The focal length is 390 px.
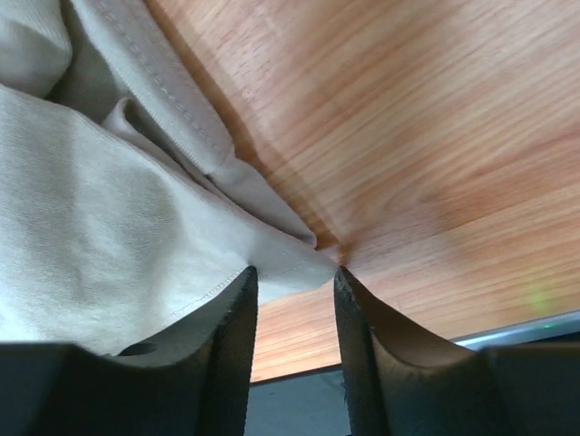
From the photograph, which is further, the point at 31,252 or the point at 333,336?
the point at 333,336

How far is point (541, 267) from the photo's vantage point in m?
0.131

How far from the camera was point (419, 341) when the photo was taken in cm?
8.0

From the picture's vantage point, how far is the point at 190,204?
0.384ft

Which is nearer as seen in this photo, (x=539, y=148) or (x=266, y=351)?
(x=539, y=148)

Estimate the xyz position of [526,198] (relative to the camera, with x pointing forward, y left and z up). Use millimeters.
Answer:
(115, -71, 6)

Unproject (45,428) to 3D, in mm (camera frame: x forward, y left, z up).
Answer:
(32, 20, -17)

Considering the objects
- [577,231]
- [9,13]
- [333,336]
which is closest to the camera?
[9,13]

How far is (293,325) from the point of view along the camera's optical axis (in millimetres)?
183

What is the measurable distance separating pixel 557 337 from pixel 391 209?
0.293ft

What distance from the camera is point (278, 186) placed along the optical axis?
0.131m

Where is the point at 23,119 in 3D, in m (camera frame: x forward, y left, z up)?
(0.097, 0.065, 0.024)

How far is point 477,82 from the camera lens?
3.83 inches

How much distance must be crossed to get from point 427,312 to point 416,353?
9.3 centimetres

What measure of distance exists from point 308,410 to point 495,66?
0.674 ft

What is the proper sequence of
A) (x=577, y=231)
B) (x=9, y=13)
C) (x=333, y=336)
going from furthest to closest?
(x=333, y=336)
(x=577, y=231)
(x=9, y=13)

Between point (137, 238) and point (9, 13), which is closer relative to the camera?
point (9, 13)

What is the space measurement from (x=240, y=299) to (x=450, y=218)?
7.2cm

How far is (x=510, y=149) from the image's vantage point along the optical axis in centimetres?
10.7

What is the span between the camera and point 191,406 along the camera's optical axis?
0.199 feet

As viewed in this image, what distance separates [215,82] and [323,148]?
0.119 ft

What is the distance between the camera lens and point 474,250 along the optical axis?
0.132 meters

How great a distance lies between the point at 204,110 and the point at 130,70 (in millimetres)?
21
